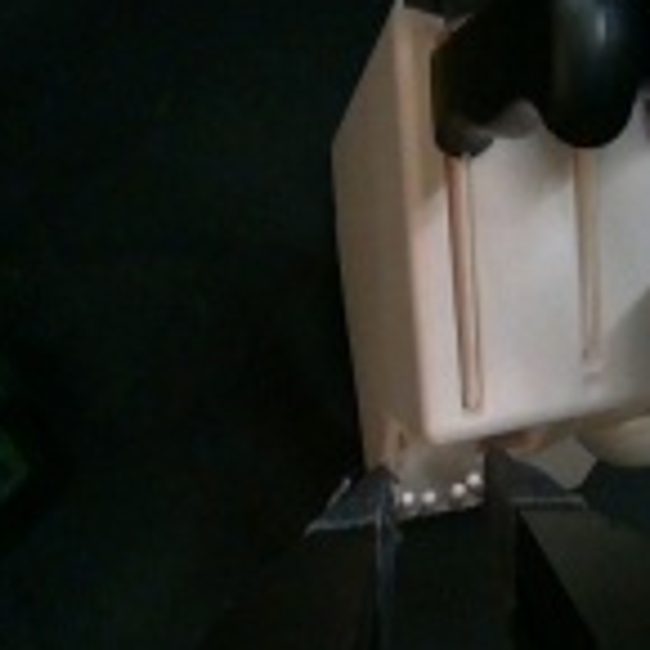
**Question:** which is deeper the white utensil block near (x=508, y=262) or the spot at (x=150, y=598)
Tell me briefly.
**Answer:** The spot at (x=150, y=598), by depth.

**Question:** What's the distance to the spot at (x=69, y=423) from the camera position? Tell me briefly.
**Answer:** Depth: 9.8 inches.

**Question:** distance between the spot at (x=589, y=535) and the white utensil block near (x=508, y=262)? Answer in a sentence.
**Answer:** My estimate is 1.8 inches.

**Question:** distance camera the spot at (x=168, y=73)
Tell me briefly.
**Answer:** 12.3 inches or so.

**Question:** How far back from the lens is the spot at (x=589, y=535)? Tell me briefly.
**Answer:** About 3.9 inches from the camera.

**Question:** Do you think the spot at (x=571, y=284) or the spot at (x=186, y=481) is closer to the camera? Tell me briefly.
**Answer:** The spot at (x=571, y=284), I think.

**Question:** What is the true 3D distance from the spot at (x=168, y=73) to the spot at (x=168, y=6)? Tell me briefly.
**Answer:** Estimated: 1.2 inches.

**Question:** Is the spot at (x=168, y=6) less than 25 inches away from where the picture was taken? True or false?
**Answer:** true

